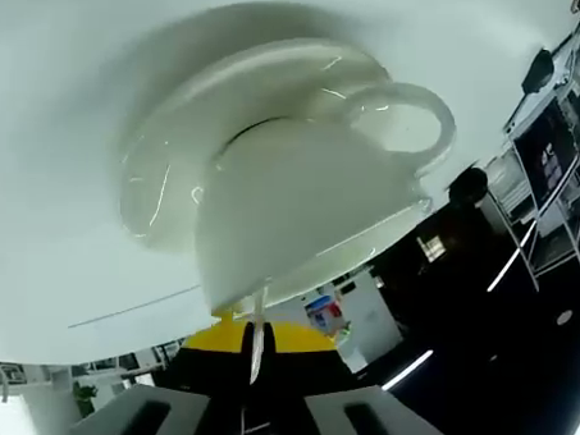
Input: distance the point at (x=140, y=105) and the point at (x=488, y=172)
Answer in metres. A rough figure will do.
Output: 1.31
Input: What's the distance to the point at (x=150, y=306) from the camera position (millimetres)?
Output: 305
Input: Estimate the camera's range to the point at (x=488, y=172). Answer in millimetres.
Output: 966
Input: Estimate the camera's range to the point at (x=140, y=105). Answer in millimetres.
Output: 81
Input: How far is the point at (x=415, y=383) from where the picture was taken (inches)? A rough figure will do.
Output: 115
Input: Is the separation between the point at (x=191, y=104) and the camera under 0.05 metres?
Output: No.
